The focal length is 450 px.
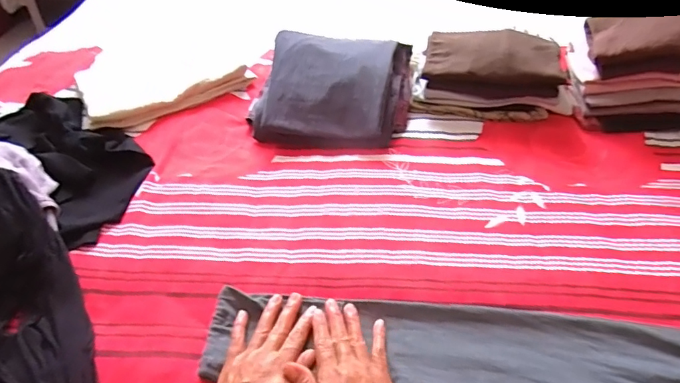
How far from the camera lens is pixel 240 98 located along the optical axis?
922mm

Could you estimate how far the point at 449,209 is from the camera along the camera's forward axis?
2.156ft

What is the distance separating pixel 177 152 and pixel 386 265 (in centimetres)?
43.1

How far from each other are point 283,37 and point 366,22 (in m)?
0.75

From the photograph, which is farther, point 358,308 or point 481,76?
point 481,76

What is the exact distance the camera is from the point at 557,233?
0.62 meters

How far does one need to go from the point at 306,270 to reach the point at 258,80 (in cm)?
51.1

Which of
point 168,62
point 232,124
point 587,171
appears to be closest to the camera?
point 587,171

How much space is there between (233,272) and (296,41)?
0.47 metres

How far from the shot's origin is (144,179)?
2.397 ft

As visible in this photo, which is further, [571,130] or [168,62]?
[168,62]

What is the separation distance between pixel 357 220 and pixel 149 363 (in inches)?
12.52

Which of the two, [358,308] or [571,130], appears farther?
[571,130]

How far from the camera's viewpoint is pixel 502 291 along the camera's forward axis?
0.54 m

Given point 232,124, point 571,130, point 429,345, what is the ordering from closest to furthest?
point 429,345 < point 571,130 < point 232,124

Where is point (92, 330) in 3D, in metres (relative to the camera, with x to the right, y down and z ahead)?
(-0.304, 0.170, 0.556)

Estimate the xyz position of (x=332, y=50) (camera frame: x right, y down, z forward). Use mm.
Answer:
(-14, -252, 811)

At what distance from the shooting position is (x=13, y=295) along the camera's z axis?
57.2 centimetres

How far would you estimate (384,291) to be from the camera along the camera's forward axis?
1.877 ft

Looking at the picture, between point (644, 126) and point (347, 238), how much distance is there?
54.5cm

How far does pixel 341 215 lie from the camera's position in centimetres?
65.4

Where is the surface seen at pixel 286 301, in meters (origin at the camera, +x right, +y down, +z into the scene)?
(-0.066, 0.136, 0.559)

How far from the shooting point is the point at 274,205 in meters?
0.69
